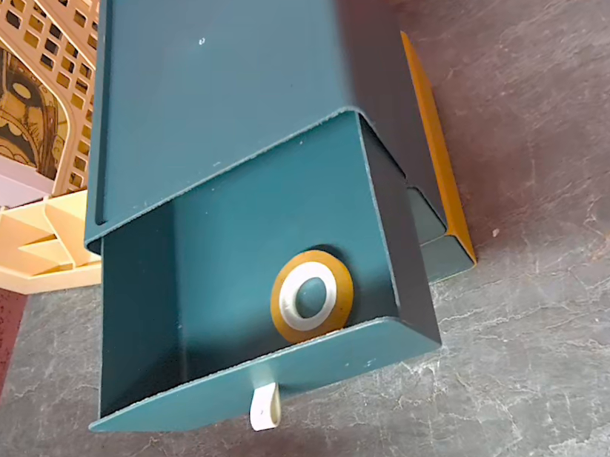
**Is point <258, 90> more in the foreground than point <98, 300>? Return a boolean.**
true

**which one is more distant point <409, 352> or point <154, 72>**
point <154, 72>

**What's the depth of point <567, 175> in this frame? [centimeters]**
40.1 cm

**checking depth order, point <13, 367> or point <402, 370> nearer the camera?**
point <402, 370>

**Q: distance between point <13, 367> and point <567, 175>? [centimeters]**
72.2 cm

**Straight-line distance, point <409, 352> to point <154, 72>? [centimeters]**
23.6 cm

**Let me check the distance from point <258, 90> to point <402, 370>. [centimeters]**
24.7 cm

